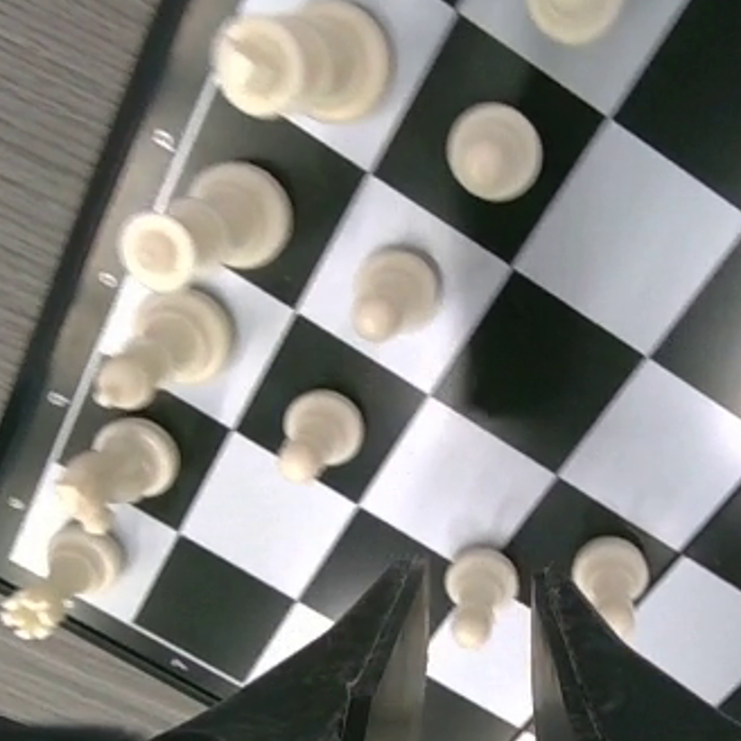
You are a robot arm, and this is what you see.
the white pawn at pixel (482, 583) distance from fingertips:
4.2 cm
